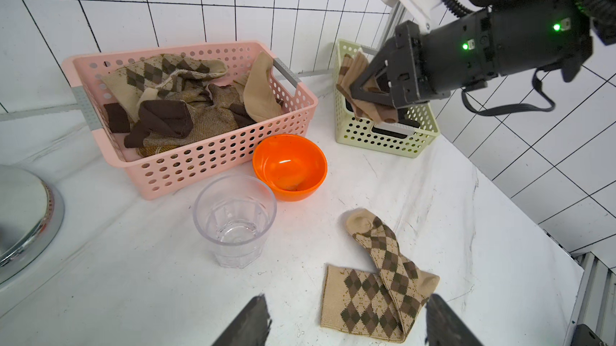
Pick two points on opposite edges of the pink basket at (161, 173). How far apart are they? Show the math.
True size ≈ 29.7 cm
Opposite edges: (93, 135), (279, 60)
Apparent size = √((279 − 93)² + (135 − 60)²) = 201 px
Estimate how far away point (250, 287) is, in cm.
29.9
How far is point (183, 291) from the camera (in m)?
0.275
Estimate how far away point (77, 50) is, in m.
0.367
